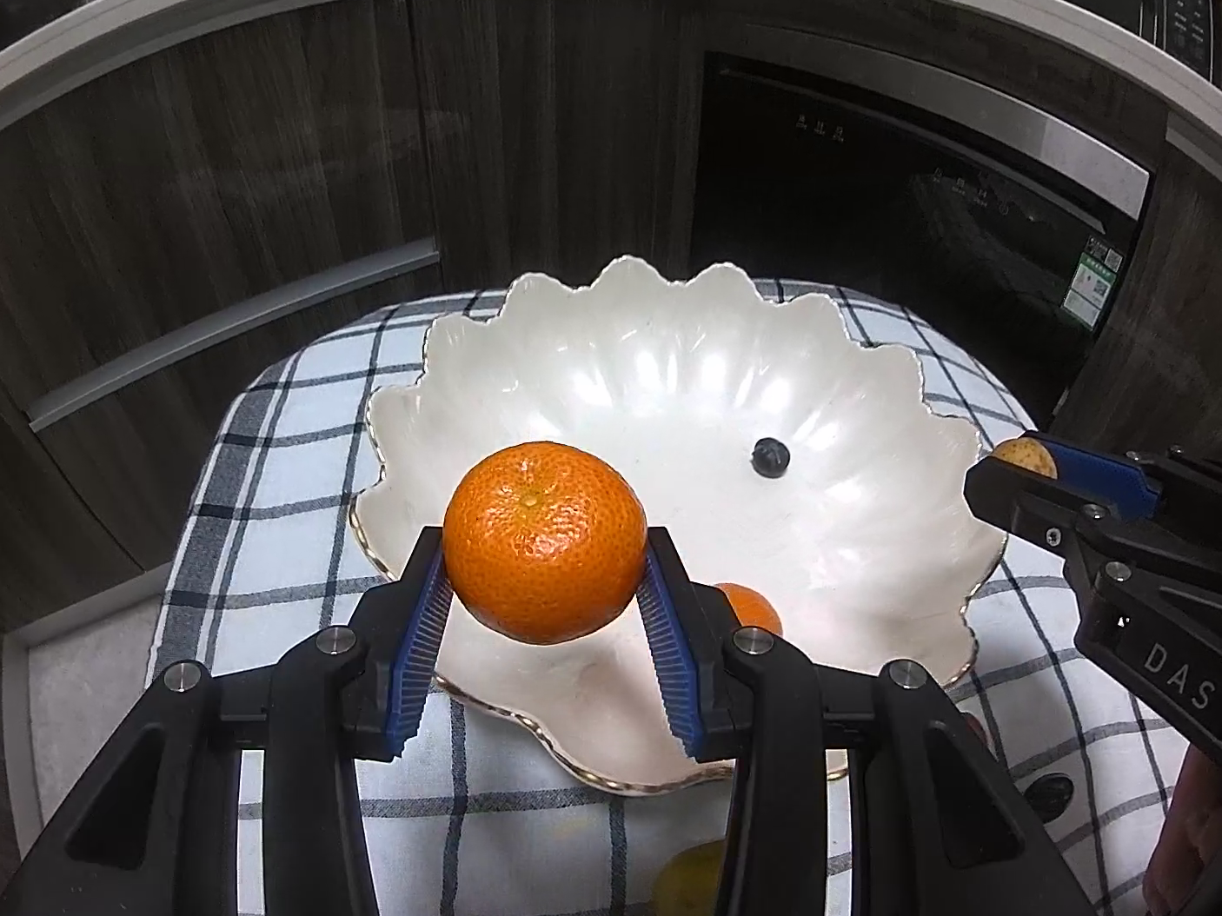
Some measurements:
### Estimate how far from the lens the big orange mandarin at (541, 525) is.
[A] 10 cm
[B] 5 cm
A

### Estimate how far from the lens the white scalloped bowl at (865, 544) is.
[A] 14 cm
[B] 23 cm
B

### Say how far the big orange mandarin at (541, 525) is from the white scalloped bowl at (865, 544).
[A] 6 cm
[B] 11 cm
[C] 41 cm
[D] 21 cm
D

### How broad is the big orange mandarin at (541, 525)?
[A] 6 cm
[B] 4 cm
B

